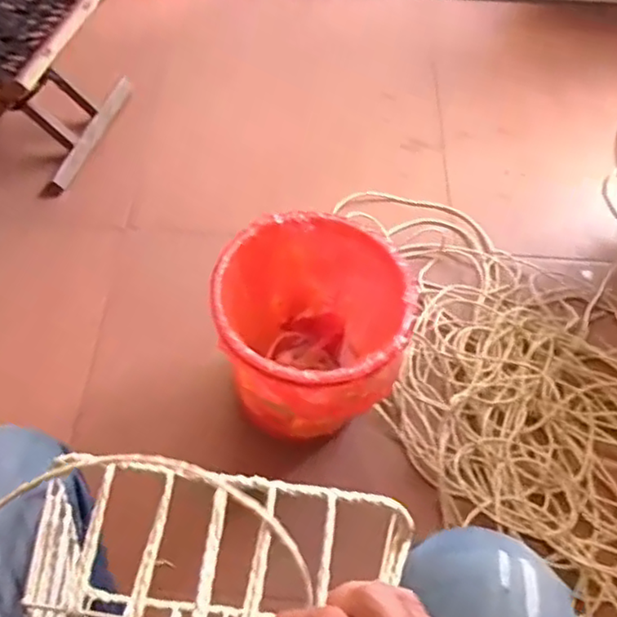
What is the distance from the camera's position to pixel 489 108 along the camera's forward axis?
1.405 metres

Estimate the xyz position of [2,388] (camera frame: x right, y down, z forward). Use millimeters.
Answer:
(-523, 136, 1051)

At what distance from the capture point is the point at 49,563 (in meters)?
0.399

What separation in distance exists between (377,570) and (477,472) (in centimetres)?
57.3

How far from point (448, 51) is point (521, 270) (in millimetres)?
663

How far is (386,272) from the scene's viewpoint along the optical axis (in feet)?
2.681

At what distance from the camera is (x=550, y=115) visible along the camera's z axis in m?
1.364

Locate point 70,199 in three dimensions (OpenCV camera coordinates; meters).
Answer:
(-0.441, -0.202, 1.148)

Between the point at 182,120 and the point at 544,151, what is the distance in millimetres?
725

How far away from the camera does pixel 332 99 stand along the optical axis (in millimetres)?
1390

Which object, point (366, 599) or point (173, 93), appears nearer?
point (366, 599)

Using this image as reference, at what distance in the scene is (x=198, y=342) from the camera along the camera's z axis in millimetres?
1140

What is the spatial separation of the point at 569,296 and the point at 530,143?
1.254ft

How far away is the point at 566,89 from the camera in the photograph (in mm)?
1393

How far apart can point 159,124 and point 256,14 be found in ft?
1.633

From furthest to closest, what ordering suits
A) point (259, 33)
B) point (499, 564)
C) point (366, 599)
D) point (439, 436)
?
point (259, 33), point (439, 436), point (499, 564), point (366, 599)

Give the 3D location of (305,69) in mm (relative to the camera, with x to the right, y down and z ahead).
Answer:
(-9, -550, 1471)

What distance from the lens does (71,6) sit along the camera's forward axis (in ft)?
3.685

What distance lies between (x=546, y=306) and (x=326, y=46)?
86.8 cm

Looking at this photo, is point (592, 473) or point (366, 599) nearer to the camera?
point (366, 599)

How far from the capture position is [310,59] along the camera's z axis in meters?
1.504

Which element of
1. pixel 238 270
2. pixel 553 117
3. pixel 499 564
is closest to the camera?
pixel 499 564

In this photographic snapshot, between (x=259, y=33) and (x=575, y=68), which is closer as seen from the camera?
(x=575, y=68)
